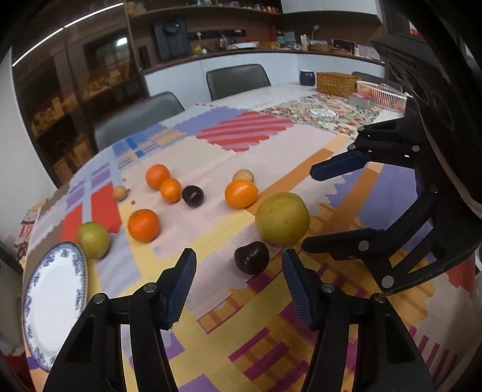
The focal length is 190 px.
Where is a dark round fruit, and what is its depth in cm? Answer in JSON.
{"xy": [193, 195], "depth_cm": 21.6}
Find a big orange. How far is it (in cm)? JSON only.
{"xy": [144, 223], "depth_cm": 18.4}
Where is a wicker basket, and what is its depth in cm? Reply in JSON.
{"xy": [333, 83], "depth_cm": 57.2}
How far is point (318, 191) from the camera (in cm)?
21.8
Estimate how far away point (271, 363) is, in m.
0.098
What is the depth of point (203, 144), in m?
0.358
